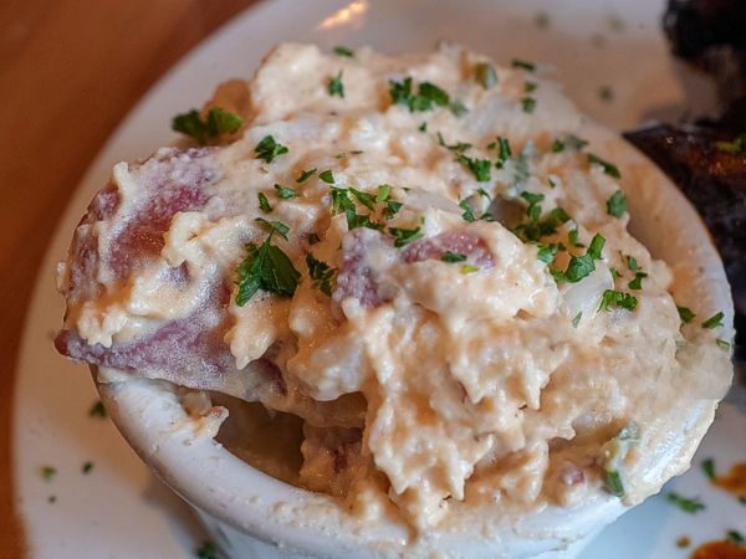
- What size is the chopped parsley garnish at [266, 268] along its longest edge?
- 1.1 cm
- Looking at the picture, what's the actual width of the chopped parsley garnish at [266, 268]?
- 0.7 cm
